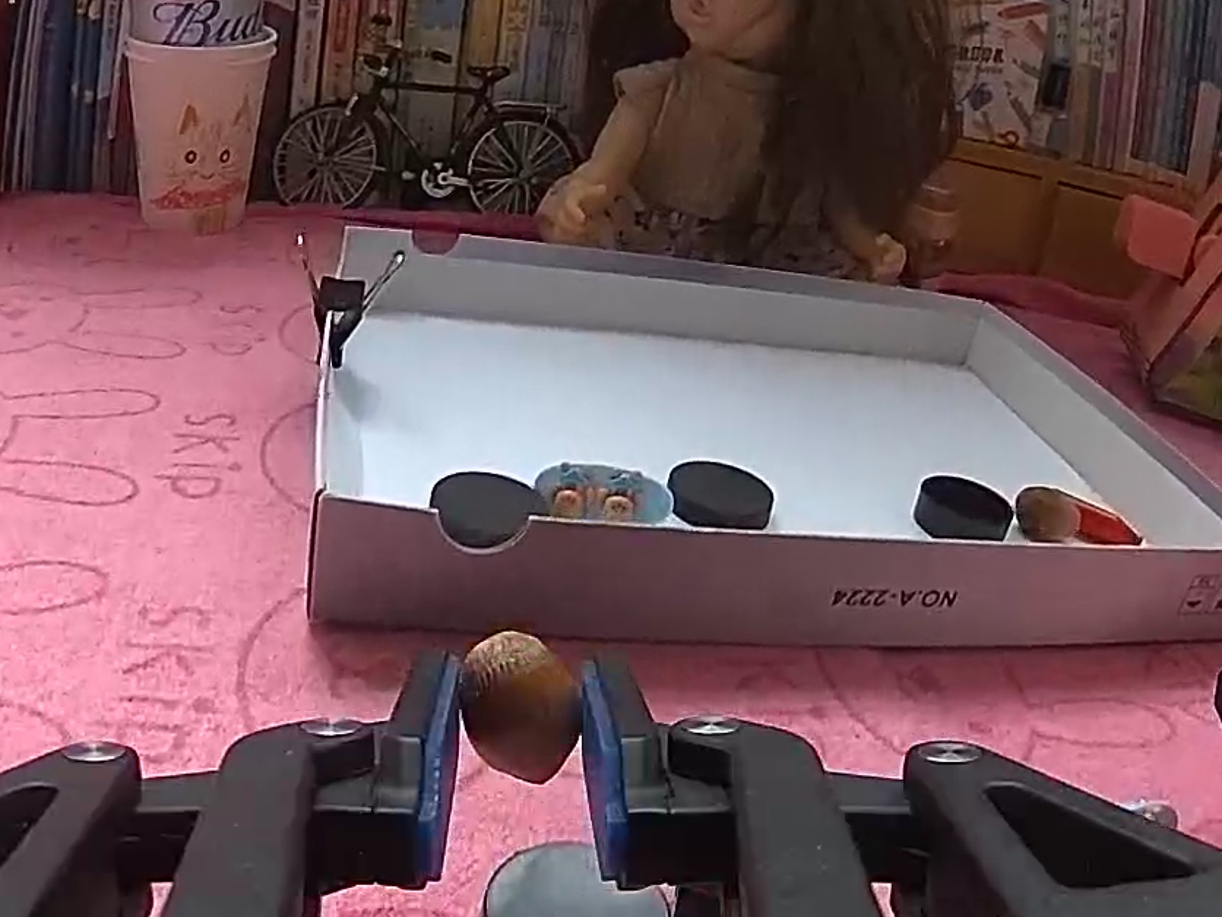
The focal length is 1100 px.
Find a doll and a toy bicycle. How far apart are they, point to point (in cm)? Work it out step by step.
Doll: pixel (766, 82), depth ≈ 51.0 cm
Toy bicycle: pixel (506, 149), depth ≈ 60.0 cm
Difference in the image plane ≈ 13.0 cm
Depth difference = 60.0 - 51.0 = 9.0 cm
Straight-line distance = √(difference in the image plane² + depth difference²) = √(13.0² + 9.0²) = 15.8 cm
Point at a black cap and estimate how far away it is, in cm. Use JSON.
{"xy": [709, 492], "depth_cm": 33.0}
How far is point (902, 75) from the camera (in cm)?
48.5
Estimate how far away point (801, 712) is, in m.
0.25
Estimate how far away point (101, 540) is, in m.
0.27
